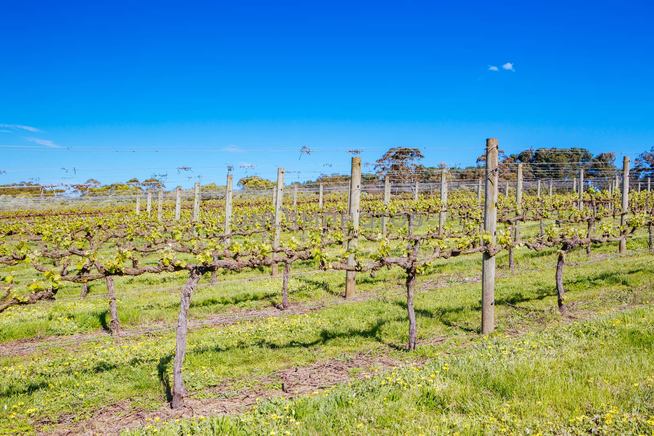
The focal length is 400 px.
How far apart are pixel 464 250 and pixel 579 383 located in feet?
10.9

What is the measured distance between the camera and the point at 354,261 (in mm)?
10555

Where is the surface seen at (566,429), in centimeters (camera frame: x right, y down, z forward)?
(218, 193, 364)

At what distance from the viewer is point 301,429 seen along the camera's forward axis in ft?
12.7

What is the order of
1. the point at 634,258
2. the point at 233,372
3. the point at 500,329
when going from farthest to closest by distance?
1. the point at 634,258
2. the point at 500,329
3. the point at 233,372

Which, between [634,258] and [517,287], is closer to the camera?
[517,287]

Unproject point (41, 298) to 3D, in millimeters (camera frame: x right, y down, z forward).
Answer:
(-3434, 974, 4801)

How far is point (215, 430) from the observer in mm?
3881

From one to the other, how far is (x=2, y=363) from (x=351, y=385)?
5828 millimetres

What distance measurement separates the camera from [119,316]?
340 inches

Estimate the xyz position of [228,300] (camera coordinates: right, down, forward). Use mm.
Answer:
(-2440, 2039, 9906)

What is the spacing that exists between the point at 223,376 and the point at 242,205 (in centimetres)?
2650

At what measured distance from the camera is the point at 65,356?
6867mm

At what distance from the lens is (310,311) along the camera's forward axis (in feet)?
29.3

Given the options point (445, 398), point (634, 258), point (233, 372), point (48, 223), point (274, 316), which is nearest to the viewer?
point (445, 398)

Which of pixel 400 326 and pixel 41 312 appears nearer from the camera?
pixel 400 326

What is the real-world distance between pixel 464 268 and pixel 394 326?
5.84 meters

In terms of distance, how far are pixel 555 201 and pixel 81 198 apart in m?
33.9

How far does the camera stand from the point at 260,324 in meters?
8.01

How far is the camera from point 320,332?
737 cm

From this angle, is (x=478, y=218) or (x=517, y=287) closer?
(x=517, y=287)

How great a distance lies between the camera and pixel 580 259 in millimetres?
13023

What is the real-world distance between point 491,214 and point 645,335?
2773mm
